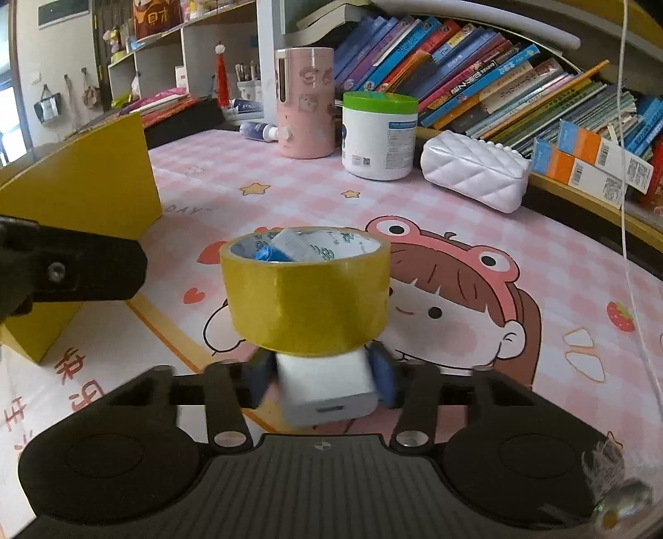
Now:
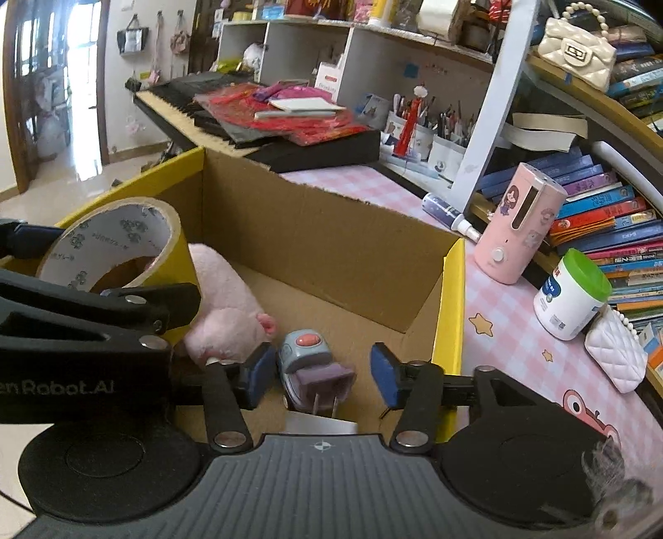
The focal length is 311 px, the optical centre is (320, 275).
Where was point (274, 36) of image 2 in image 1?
[142, 61]
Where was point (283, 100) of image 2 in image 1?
[142, 106]
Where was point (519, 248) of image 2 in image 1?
[299, 117]
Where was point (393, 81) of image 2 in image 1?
[239, 56]
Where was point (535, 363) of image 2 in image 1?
[323, 201]
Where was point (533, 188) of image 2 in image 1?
[279, 59]
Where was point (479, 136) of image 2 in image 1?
[264, 55]
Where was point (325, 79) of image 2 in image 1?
[181, 79]
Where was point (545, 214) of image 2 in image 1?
[305, 74]
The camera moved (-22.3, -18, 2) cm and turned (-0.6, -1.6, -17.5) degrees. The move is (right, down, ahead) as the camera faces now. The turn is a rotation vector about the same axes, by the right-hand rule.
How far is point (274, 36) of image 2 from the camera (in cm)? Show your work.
Match in image 1: (142, 61)
Lens distortion: too large to triangulate
Depth by eye ≈ 81.0 cm
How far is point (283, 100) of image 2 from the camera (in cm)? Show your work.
Match in image 1: (142, 106)
Lens distortion: too large to triangulate
Depth by eye ≈ 63.0 cm
